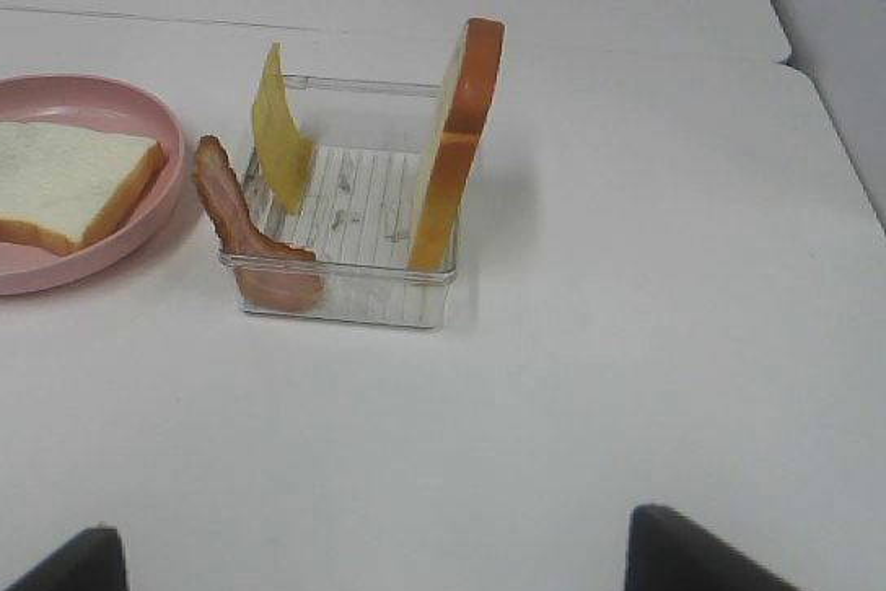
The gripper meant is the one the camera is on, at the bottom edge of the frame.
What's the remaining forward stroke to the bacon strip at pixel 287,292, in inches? Something like 13.6 in.
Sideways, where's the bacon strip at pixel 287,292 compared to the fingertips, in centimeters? 3.7 cm to the left to line up with the bacon strip at pixel 287,292.
